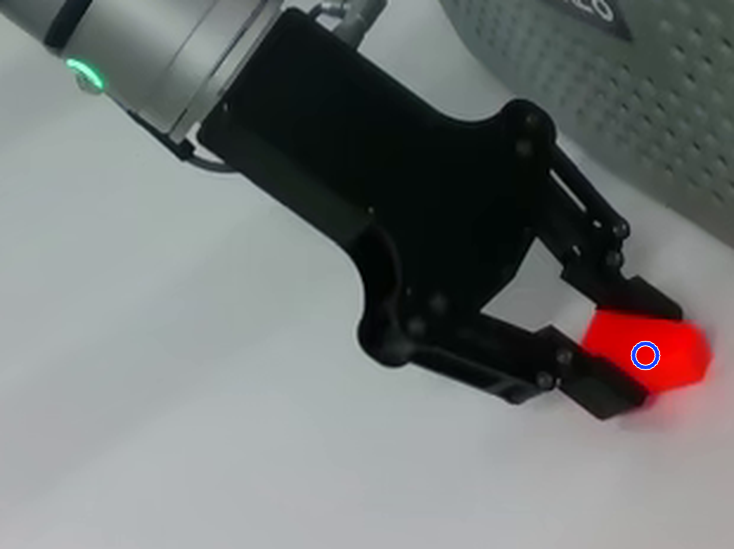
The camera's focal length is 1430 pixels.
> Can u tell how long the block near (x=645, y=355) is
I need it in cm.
3.5cm or so.
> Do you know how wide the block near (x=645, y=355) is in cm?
Around 2.0cm, I'd say.
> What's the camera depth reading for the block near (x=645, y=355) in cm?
The camera is 41.1cm from the block near (x=645, y=355).
